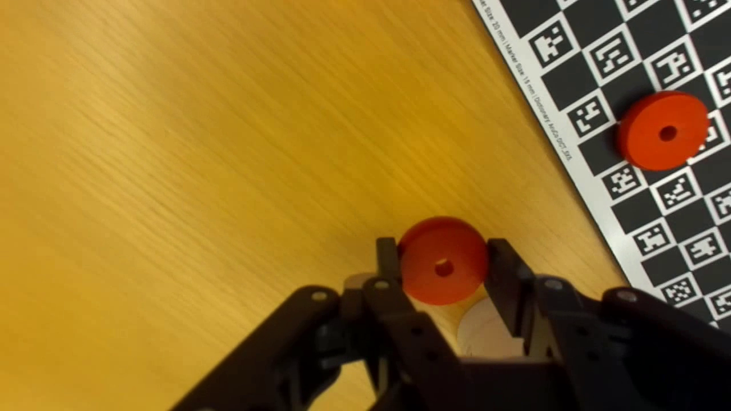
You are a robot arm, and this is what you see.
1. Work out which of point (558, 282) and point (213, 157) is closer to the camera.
Point (558, 282).
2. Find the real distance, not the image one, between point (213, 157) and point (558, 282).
6.9 inches.
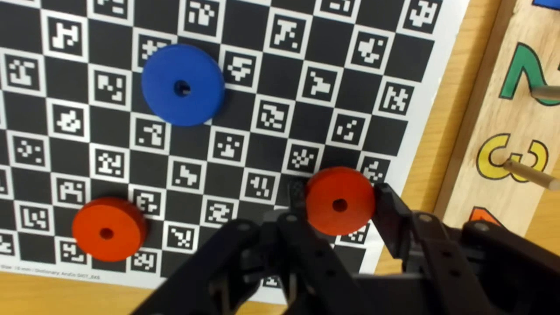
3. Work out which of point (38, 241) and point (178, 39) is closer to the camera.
Point (178, 39).
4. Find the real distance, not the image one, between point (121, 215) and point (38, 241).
2.3 inches.
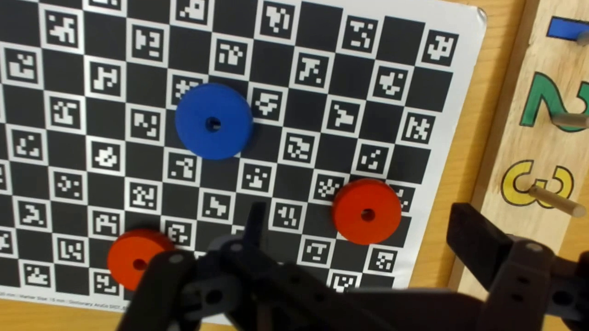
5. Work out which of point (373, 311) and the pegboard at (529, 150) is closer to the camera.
Point (373, 311).
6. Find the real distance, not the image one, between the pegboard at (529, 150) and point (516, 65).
1.8 inches.
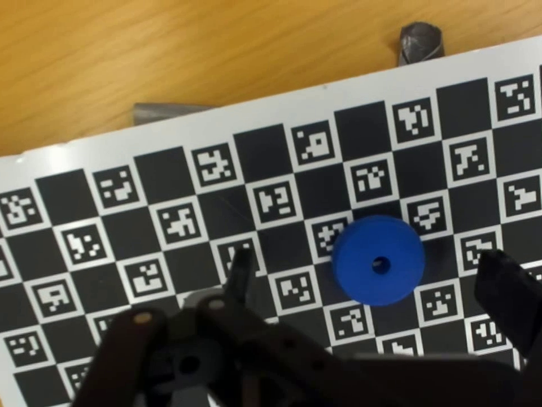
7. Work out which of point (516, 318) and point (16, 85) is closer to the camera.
Point (516, 318).
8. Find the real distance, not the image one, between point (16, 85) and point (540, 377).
8.1 inches.
